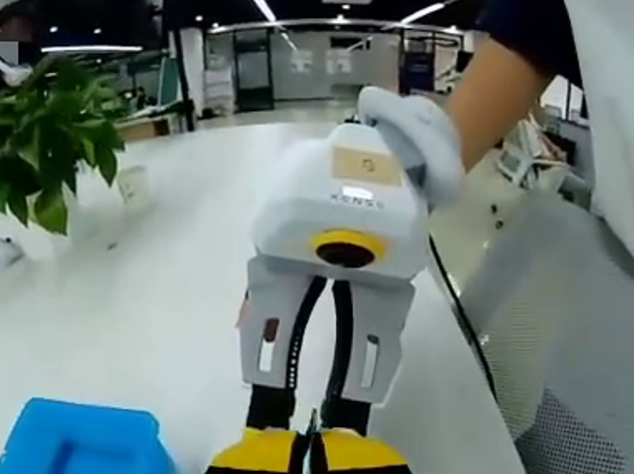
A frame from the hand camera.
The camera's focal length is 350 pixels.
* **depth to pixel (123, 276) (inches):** 17.1
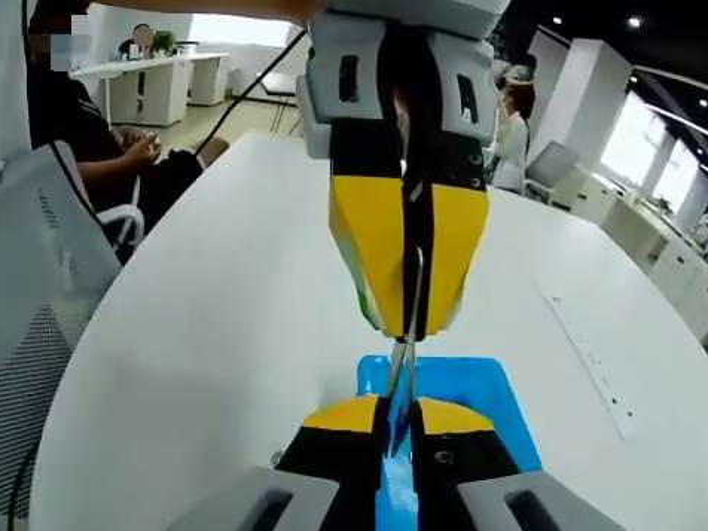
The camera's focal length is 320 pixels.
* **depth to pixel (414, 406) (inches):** 4.1
